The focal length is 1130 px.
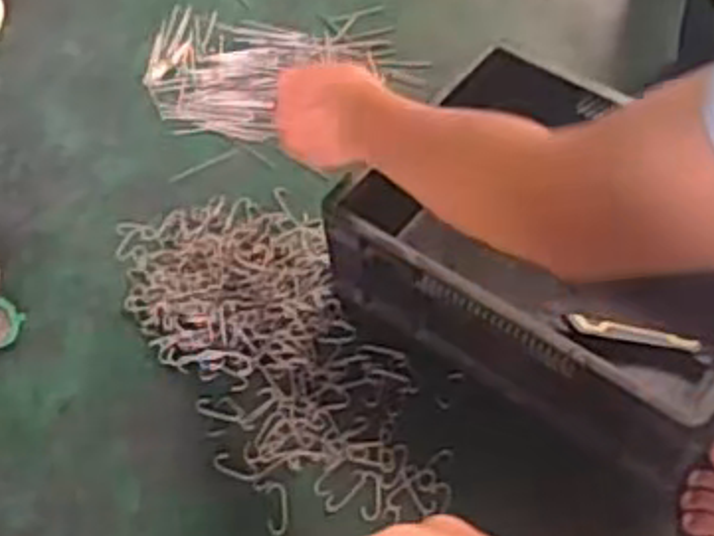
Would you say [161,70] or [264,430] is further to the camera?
[161,70]

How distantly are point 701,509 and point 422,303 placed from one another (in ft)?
0.906

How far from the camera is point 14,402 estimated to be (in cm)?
94.5

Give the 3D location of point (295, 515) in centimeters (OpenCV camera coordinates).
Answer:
(-4.7, 19.0, 86.0)

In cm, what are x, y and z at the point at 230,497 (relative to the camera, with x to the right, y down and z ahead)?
(-9.9, 18.0, 87.4)

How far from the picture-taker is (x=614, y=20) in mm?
1226

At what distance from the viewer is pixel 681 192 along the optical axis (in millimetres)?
551

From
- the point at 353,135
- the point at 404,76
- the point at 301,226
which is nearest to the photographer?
the point at 353,135

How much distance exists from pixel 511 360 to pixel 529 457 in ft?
0.276

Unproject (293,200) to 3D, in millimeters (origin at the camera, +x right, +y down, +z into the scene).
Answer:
(-60, -63, 1067)

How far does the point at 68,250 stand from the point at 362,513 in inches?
14.95

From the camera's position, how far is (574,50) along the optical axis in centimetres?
123.1

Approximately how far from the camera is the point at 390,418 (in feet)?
3.012

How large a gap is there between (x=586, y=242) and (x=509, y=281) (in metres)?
0.362

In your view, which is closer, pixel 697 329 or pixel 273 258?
pixel 697 329

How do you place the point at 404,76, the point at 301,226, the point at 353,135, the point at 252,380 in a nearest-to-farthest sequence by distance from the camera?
the point at 353,135
the point at 252,380
the point at 301,226
the point at 404,76

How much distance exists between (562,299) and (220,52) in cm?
46.6

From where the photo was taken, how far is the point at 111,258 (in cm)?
102.8

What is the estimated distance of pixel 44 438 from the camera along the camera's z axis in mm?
924

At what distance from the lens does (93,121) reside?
114.1 centimetres

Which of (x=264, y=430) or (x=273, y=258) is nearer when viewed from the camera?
(x=264, y=430)

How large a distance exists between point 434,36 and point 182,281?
1.356ft

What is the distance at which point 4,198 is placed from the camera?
1082 millimetres
